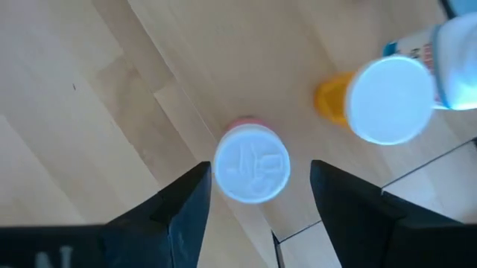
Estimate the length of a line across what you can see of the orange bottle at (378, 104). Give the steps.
True span ~ 4.2 cm
Endpoints: (364, 67), (393, 143)
Span in pixels = sqrt((393 - 364)**2 + (143 - 67)**2) = 81 px
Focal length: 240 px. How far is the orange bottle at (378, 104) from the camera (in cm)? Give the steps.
Depth = focal length * true span / span in pixels = 240 * 4.2 / 81 = 12.4 cm
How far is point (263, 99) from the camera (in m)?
0.185
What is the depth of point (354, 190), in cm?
7.5
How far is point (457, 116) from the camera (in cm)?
19.2
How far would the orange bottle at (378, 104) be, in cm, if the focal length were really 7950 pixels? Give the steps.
Depth = focal length * true span / span in pixels = 7950 * 4.2 / 81 = 412.2 cm
